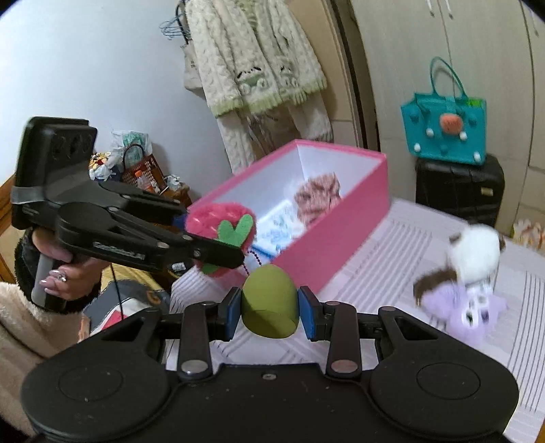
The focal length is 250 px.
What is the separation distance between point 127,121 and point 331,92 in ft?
3.59

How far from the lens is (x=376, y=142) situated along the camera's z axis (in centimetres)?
124.6

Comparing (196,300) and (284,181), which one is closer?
(196,300)

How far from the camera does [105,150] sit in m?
1.12

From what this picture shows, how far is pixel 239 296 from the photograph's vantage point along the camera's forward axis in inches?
5.08

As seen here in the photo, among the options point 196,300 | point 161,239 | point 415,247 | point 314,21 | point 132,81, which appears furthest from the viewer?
point 132,81

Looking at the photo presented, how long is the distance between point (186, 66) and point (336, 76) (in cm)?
84.1

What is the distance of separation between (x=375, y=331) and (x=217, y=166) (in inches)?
65.29

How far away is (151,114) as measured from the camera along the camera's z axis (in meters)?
1.22

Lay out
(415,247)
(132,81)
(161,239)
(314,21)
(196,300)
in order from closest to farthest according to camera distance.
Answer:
(161,239) → (415,247) → (196,300) → (314,21) → (132,81)

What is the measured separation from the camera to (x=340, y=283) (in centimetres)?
33.6

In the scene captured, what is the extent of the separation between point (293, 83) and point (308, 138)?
1.080 feet

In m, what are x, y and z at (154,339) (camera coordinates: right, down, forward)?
(-0.038, 0.035, 0.075)

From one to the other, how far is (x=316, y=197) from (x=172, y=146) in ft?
4.14

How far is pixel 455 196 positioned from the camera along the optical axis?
0.70 m

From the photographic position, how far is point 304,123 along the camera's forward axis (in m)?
1.19

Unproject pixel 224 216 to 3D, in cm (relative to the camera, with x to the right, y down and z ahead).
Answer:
(-3.5, -1.7, 20.6)

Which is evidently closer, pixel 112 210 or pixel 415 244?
pixel 112 210

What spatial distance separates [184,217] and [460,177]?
33.56 inches

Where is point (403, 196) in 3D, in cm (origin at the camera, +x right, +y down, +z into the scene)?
(64.8, -19.5, 108.8)

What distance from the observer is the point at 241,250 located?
19.7cm

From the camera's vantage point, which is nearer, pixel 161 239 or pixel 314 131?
pixel 161 239

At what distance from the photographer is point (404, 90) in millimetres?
763
